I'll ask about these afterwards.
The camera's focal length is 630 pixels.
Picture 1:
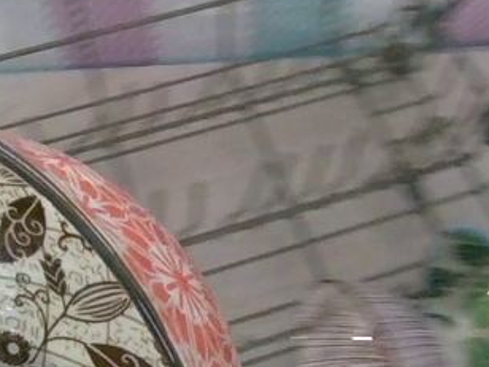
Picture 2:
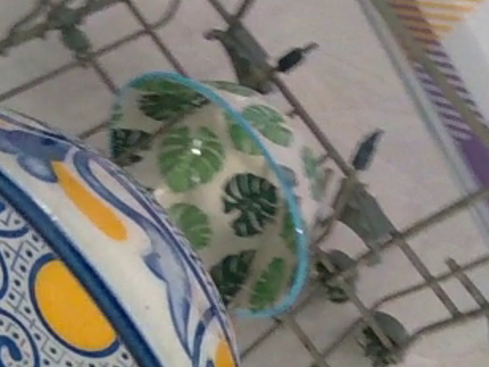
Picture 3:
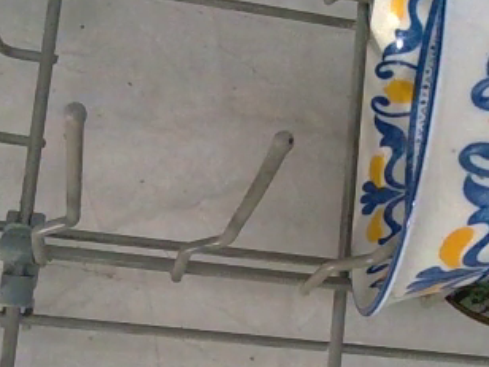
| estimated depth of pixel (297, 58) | 10 inches |
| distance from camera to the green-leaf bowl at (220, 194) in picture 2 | 13 inches |
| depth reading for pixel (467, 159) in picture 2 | 22 inches |
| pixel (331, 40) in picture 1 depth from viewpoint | 23 inches |
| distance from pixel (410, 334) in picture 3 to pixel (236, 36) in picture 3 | 6 inches |
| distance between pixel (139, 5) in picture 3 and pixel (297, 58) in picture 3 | 3 inches |
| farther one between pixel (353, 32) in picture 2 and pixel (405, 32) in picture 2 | pixel (353, 32) in picture 2 |
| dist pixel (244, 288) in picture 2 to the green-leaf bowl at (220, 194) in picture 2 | 2 inches |
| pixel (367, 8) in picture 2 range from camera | 22 inches |
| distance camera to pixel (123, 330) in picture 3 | 9 inches |
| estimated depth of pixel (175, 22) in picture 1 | 22 inches |
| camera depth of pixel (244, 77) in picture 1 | 22 inches |
